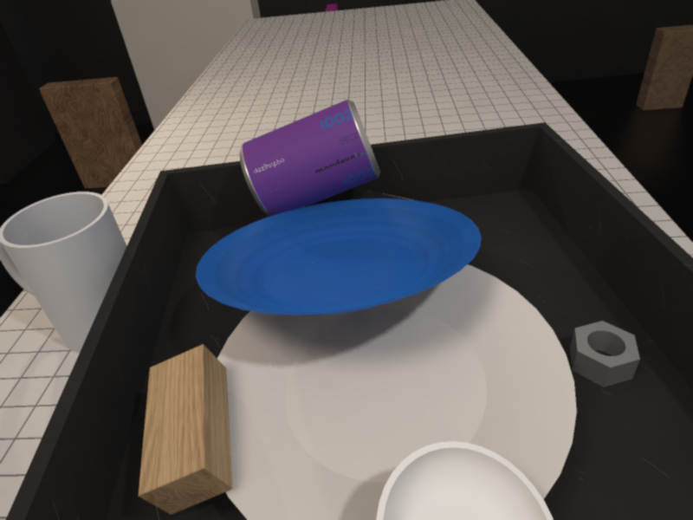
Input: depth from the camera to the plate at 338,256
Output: Seen from the camera, the plate at 338,256 lies at a depth of 398 mm.
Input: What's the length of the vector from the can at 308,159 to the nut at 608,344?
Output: distance from the can at 308,159 to the nut at 608,344 is roughly 271 mm
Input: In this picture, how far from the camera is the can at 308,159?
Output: The can at 308,159 sits 422 mm from the camera.
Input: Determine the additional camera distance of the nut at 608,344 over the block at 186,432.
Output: Along the optical axis, the nut at 608,344 lies beyond the block at 186,432 by 87 mm.
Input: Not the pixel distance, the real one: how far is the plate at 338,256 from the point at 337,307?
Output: Measured in 3D, the distance from the plate at 338,256 to the point at 337,307 is 83 mm.
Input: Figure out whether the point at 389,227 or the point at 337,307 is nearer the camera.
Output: Comparing the point at 337,307 with the point at 389,227, the nearer to the camera is the point at 337,307.
